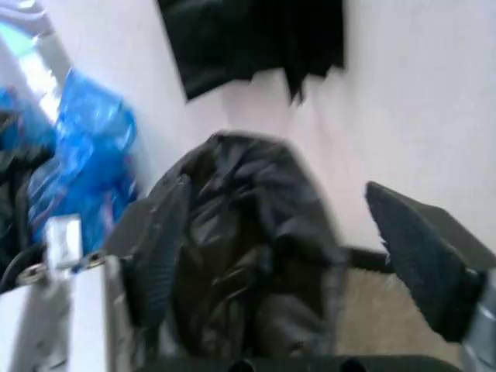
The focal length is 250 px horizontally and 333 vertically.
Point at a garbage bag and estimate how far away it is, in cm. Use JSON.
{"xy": [225, 42], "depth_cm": 41.8}
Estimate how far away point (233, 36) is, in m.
0.41
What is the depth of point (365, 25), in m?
0.37
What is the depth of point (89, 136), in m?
0.64
